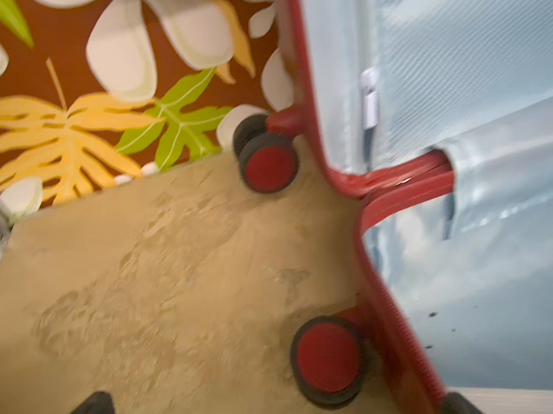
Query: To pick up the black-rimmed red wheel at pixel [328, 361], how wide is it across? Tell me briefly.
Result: Something like 0.052 m.
